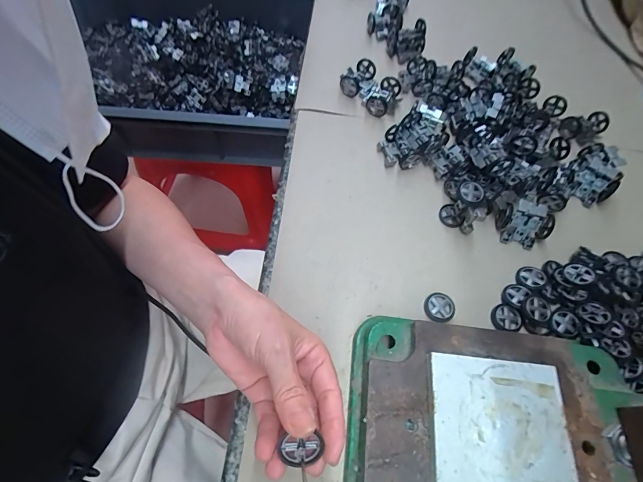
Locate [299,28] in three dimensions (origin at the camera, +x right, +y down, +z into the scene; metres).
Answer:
(-0.051, -0.491, 0.792)

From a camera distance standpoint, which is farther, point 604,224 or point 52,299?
point 604,224

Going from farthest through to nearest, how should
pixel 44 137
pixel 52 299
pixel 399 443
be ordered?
pixel 52 299 > pixel 399 443 > pixel 44 137

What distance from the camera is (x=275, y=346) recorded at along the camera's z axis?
0.222 metres

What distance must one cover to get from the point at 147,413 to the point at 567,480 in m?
0.368

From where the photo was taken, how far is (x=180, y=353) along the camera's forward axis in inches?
16.86

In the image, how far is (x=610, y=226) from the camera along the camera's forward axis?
1.230 ft

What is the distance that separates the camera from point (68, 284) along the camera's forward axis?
0.345 meters

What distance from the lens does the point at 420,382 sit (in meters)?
0.254

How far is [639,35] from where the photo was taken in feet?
1.791

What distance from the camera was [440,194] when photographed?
0.380 m

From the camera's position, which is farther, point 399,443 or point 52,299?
point 52,299

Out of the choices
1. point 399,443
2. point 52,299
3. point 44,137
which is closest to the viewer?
point 44,137

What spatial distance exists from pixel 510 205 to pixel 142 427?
1.453 ft

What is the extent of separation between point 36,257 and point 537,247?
50.5 cm

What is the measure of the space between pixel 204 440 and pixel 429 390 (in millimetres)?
358

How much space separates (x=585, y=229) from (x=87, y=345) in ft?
1.754

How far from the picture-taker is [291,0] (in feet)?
2.549

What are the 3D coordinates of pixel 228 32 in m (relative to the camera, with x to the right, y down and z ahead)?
(-0.201, -0.452, 0.742)

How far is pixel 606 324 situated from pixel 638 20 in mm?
548

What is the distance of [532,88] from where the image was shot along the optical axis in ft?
1.454

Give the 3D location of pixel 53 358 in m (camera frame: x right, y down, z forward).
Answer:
(-0.256, 0.112, 0.326)

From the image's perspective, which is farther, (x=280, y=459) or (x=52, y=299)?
(x=52, y=299)
